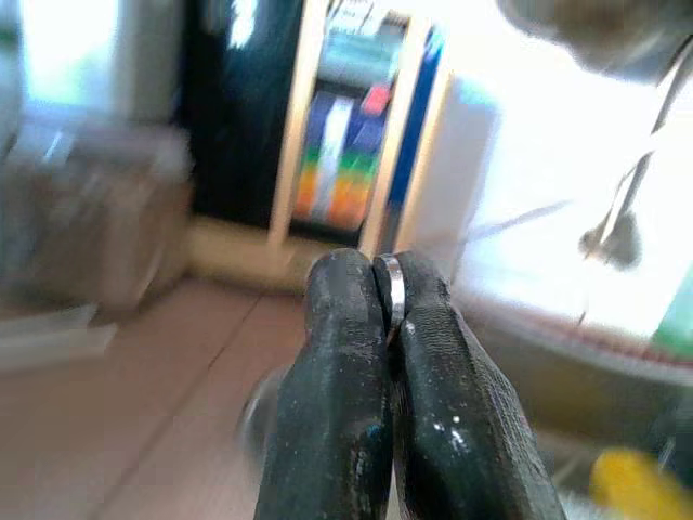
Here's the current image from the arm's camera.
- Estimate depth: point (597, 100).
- Maybe 539 mm.
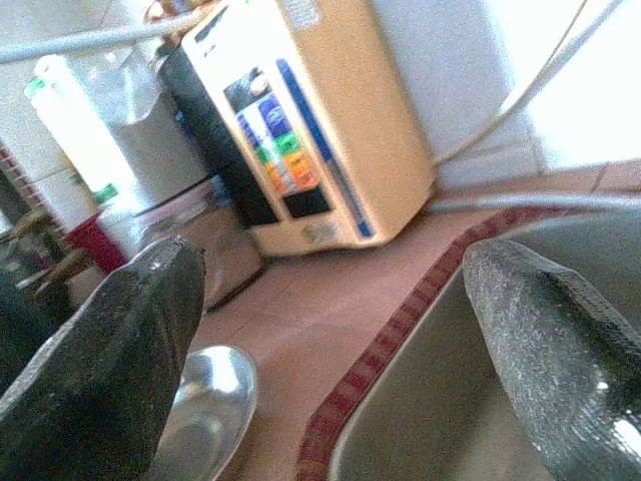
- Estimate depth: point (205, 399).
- Maybe 328 mm.
